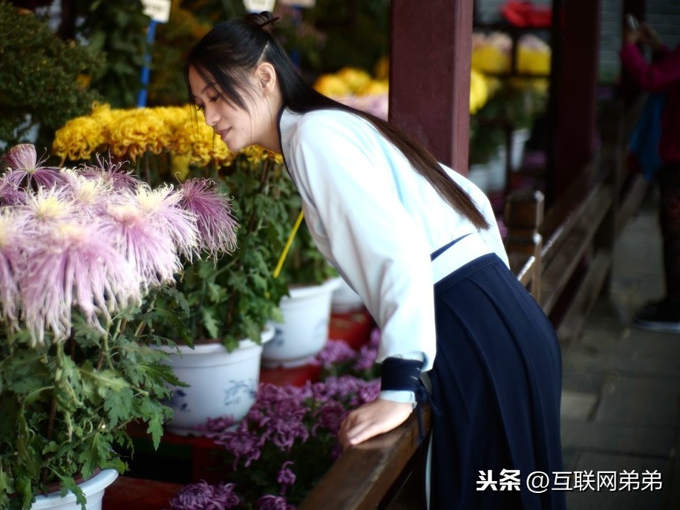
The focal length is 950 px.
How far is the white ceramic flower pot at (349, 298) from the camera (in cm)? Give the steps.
Opposite edges: (340, 280), (340, 313)
Physical span ≈ 13.5 cm
Span in pixels = 313 - 280 = 33 px
Distance = focal length * physical span / span in pixels = 950 * 13.5 / 33 = 388.6 cm
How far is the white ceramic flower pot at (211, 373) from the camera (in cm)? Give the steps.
Opposite edges: (161, 348), (263, 348)
Physical span ≈ 26.4 cm
Span in pixels = 263 - 161 = 102 px
Distance = focal length * physical span / span in pixels = 950 * 26.4 / 102 = 245.9 cm
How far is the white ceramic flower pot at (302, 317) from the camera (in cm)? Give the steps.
Opposite edges: (327, 279), (295, 367)
Physical span ≈ 30.0 cm
Span in pixels = sqrt((327 - 295)^2 + (367 - 279)^2) = 94 px
Distance = focal length * physical span / span in pixels = 950 * 30.0 / 94 = 303.2 cm
